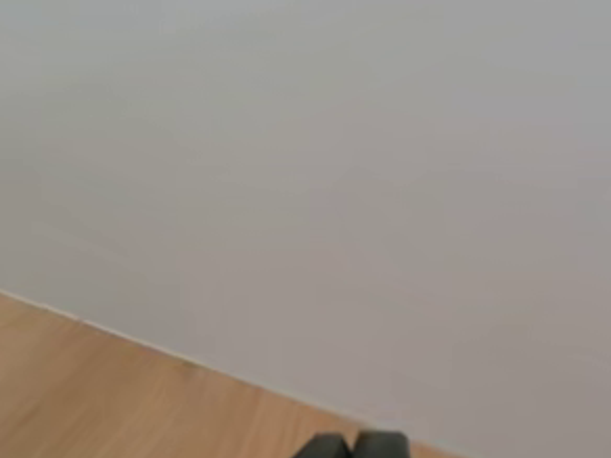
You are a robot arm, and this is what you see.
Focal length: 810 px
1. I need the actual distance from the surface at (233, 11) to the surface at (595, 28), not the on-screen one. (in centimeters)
It comes to 19.4 cm.
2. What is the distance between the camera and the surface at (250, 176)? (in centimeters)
47.8 cm, roughly.
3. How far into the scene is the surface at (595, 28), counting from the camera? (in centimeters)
41.3 cm or so.
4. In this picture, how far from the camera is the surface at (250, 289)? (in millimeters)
That's 500 mm.
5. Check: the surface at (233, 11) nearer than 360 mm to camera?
No
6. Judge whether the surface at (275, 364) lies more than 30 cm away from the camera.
Yes
